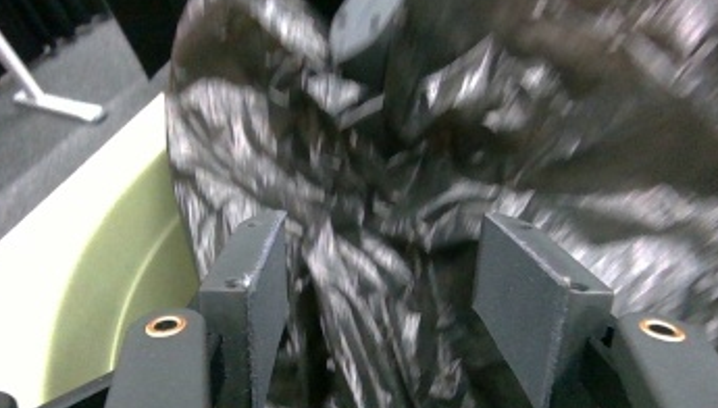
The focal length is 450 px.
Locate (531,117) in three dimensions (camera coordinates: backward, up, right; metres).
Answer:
(-0.133, 0.025, 0.050)

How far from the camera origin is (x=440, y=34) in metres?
0.135

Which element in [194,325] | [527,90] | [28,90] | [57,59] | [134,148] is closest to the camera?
[194,325]

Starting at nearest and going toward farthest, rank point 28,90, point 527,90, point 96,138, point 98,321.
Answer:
point 527,90 < point 98,321 < point 96,138 < point 28,90

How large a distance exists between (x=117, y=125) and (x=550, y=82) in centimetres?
190.6

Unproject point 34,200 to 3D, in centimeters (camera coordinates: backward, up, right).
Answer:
(-149.7, 1.1, -111.0)

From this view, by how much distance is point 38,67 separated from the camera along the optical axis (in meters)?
2.147

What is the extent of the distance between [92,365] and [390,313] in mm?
99

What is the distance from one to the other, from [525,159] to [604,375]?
0.080 meters

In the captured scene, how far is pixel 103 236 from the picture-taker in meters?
0.163

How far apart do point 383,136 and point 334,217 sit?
0.102ft

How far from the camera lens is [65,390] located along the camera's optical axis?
0.127 m

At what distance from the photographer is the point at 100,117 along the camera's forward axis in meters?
1.771

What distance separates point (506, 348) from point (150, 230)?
147 mm

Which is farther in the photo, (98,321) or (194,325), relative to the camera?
(98,321)

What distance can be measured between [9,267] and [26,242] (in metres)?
0.029

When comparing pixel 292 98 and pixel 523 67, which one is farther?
pixel 292 98

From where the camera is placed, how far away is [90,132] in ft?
5.667

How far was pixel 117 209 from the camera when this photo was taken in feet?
0.552

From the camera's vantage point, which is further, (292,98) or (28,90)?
(28,90)

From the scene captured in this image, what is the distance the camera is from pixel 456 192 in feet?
0.462

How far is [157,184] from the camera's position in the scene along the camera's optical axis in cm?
18.2

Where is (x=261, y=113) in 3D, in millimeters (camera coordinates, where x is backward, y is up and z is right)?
(-159, 32, -35)
